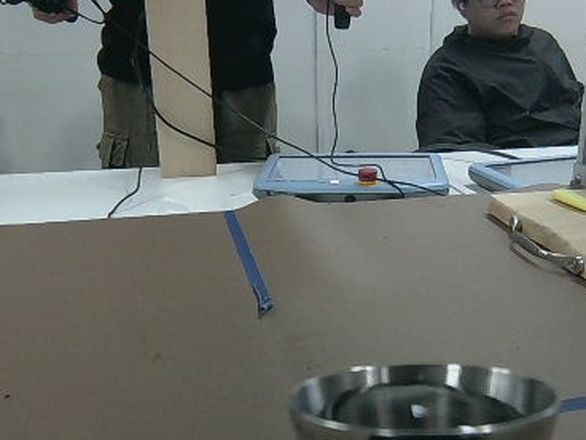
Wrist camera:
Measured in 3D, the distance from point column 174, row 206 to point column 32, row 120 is 1574 mm.
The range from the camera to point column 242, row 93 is 1679 mm.
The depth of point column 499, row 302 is 485 mm.
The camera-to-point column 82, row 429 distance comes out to 355 mm.
